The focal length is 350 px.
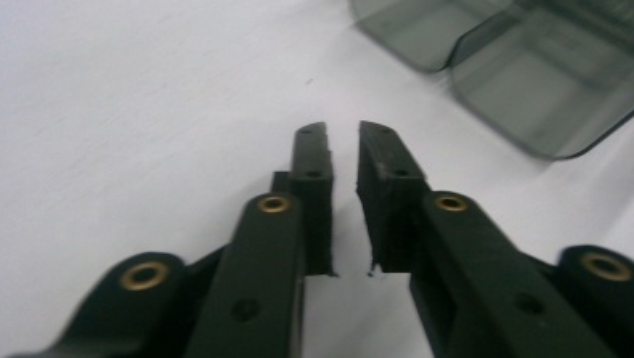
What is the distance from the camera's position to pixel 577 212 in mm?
125

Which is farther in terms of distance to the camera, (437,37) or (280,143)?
(437,37)

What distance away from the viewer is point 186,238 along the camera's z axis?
0.110 metres

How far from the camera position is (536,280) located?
2.20 inches

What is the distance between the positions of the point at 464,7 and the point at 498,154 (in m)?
0.099

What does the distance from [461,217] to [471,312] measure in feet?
0.070

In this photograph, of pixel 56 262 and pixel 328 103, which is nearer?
pixel 56 262

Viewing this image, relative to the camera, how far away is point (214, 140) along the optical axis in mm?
130

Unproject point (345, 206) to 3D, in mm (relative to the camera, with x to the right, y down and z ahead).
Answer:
(10, 9, 120)

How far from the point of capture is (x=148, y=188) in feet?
0.388

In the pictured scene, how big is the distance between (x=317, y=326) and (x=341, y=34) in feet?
0.435

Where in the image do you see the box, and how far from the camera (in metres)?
(530, 71), 0.162 metres

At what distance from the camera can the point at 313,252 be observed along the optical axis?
0.284 ft

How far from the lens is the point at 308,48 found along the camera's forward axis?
161 mm

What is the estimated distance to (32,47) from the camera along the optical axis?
0.148m

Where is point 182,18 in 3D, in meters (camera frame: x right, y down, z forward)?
(-0.065, -0.077, 0.166)

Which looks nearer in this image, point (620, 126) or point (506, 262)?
point (506, 262)

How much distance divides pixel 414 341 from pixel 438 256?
1.79 inches
